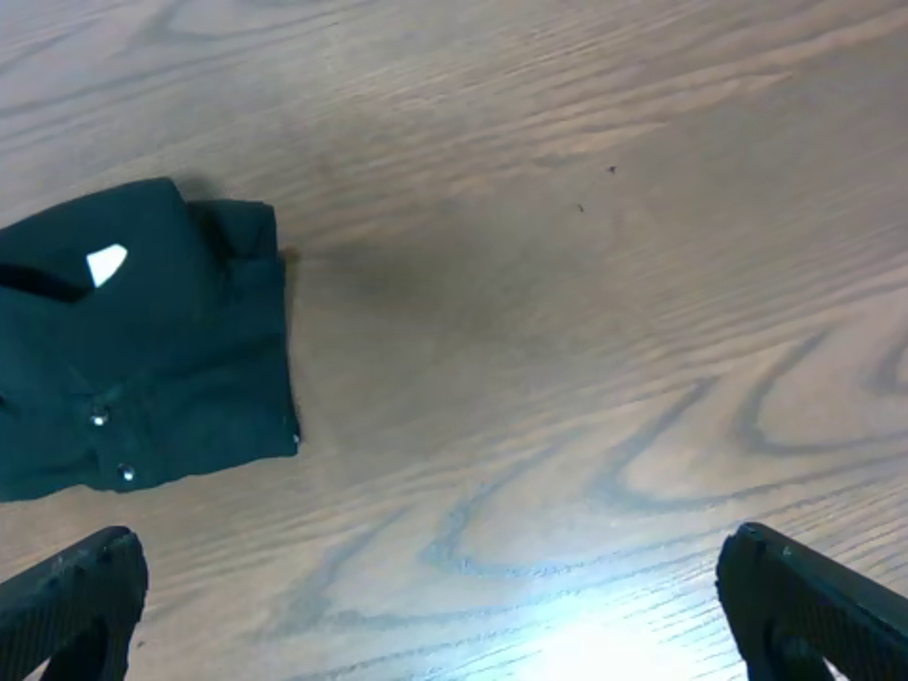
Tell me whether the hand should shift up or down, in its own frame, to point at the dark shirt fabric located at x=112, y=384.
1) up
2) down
2)

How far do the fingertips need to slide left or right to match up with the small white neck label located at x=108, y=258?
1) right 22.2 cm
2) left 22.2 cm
2)

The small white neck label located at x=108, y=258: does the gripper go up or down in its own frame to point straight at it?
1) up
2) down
2)

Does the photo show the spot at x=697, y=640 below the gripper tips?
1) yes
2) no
1)

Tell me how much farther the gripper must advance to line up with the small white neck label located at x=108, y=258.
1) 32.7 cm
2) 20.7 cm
1)

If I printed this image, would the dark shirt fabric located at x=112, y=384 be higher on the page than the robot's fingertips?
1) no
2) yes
2)

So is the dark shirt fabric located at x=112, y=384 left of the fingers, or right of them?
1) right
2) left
2)

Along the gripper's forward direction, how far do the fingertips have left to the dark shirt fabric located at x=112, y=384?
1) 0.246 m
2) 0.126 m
1)

